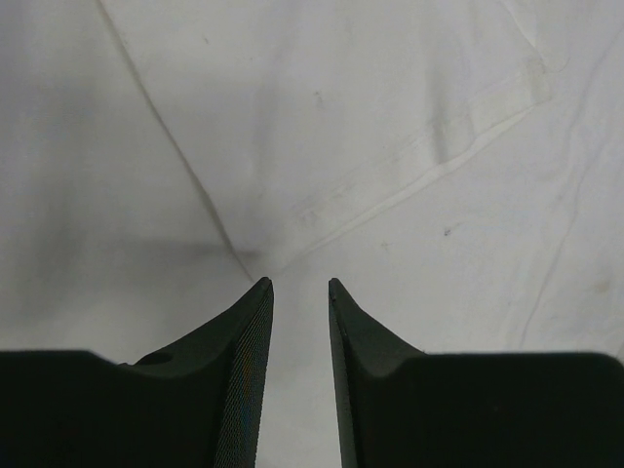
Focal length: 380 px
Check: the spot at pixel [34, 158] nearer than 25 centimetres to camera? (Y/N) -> Y
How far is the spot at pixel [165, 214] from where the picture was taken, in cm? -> It's about 15.5 centimetres away.
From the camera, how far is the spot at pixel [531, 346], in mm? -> Estimated at 278 millimetres.
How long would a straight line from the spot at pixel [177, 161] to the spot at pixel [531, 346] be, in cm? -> Around 27.2 centimetres.
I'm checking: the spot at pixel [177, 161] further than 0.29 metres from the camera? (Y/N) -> N
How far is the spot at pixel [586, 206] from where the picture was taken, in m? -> Roughly 0.253 metres.
